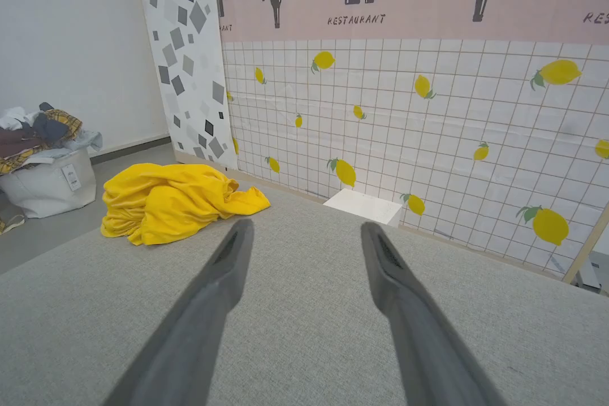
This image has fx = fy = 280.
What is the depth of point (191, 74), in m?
1.263
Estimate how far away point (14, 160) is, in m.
1.015
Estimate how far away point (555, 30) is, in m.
0.557
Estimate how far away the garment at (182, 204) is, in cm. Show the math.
Actual size ~ 24.3 cm
Opposite edges: (106, 204), (270, 204)
Size in pixels = 270 - 106 = 164 px
Distance = focal length * actual size / size in pixels = 280 * 24.3 / 164 = 41.5 cm
